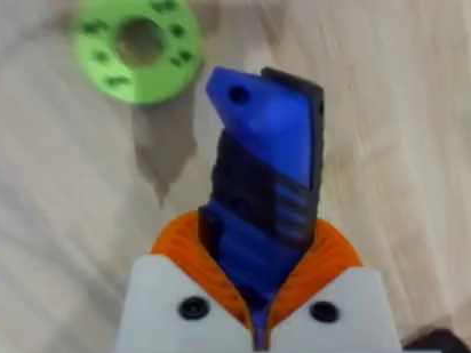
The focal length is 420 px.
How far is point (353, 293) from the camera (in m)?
0.13
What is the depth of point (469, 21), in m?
0.40
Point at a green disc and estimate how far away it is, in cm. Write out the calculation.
Location: (145, 83)
Edges: (74, 51), (200, 51)
Size in pixels = 200 - 74 = 126 px
Actual size ≈ 8.8 cm
Depth = focal length × actual size / size in pixels = 420 × 8.8 / 126 = 29.3 cm
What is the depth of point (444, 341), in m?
0.55
